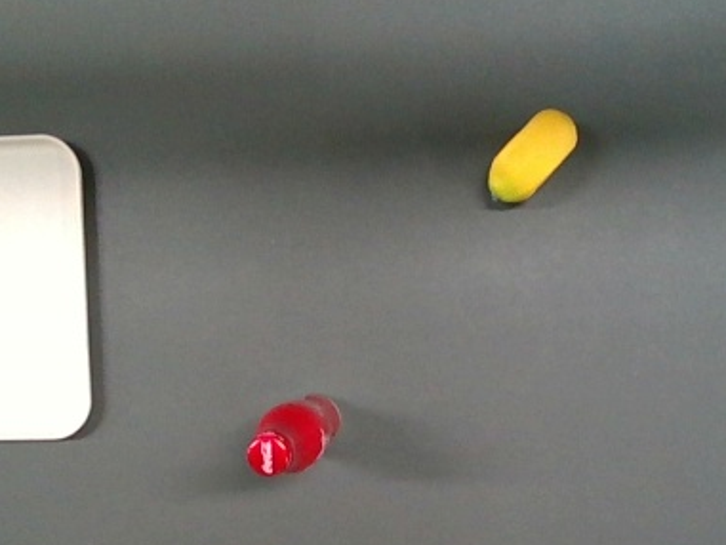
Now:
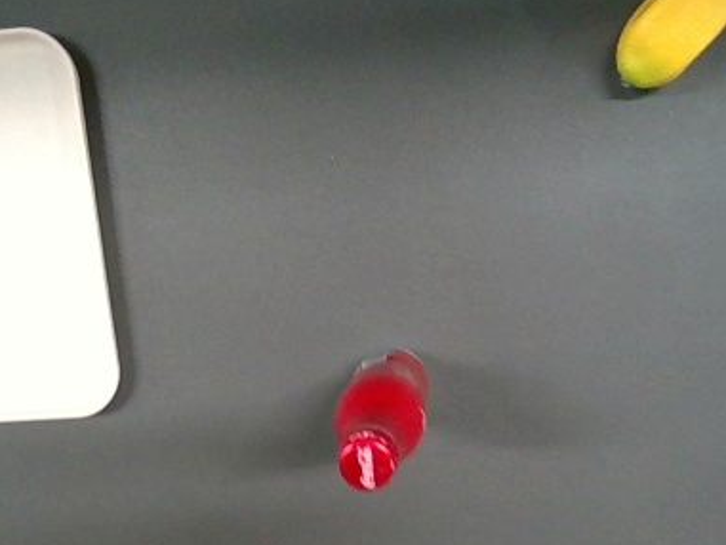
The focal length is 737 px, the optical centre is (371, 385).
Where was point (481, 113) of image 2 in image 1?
[388, 215]
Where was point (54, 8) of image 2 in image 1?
[65, 122]
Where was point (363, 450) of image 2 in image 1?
[265, 444]
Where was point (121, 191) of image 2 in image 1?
[106, 260]
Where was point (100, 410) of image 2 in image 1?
[71, 434]
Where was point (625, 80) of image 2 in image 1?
[494, 196]
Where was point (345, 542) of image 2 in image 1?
out of view
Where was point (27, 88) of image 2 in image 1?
[41, 180]
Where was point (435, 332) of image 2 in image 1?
[348, 382]
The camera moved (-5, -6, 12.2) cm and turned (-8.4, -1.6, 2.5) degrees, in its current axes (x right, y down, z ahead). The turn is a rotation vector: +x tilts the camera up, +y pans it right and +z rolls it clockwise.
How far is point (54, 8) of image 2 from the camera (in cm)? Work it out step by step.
In image 1: (65, 122)
Lens distortion: small
Corrected for the turn = (65, 122) rotated by (8.4, 1.6, -2.5) degrees = (56, 11)
Disparity in y = 11 − 8 = 3 px, too small to triangulate
Depth by eye ≈ 48.7 cm
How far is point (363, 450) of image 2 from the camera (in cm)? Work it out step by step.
In image 1: (265, 444)
Lens distortion: small
Corrected for the turn = (265, 444) rotated by (8.4, 1.6, -2.5) degrees = (286, 340)
Disparity in y = 340 − 450 = -110 px
Pixels from centre = 340 − 385 = -45 px
Depth = (focal length × move down − pixels from centre × move ahead) ÷ disparity = (737 × (-6) − (-45) × 12.2) ÷ (-110) = (-4422 − (-549)) ÷ (-110) = -3873 ÷ (-110) = 35.2 cm
